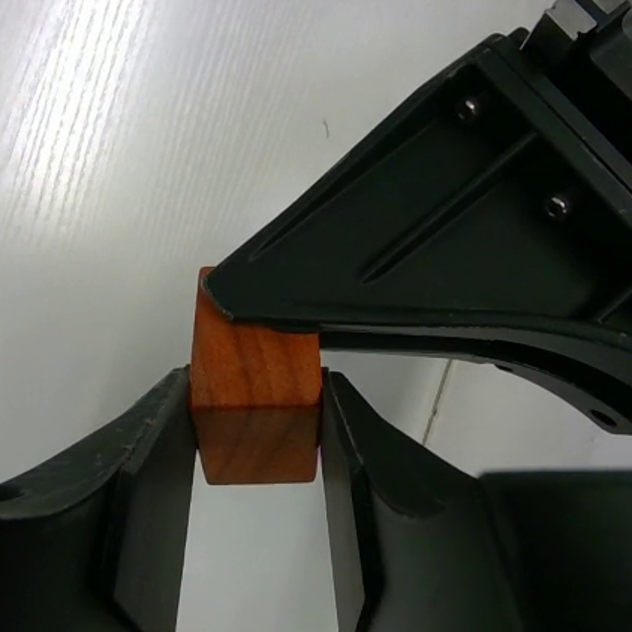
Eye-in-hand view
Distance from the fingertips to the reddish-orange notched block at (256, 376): 16 millimeters.
